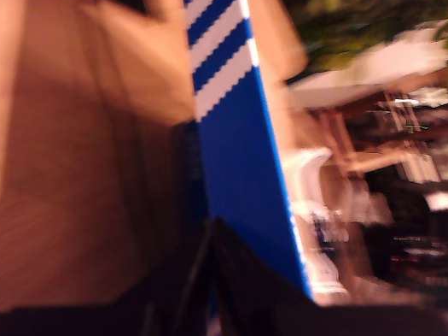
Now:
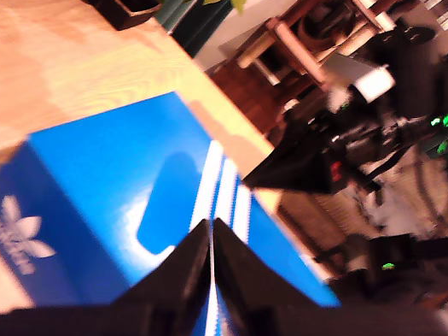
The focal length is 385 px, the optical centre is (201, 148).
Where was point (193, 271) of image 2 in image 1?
on the gripper
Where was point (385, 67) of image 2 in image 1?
out of view
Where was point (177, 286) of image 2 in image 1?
on the gripper
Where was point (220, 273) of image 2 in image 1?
on the gripper
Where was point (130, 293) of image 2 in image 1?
on the gripper
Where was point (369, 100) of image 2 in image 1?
out of view
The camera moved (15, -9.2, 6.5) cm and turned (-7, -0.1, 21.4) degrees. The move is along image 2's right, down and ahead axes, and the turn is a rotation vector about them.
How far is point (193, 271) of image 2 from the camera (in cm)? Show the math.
In image 1: it moves with the camera, so can't triangulate
Depth ≈ 9.4 cm
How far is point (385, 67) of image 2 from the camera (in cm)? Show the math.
In image 1: out of view, so can't triangulate
Depth ≈ 36.2 cm
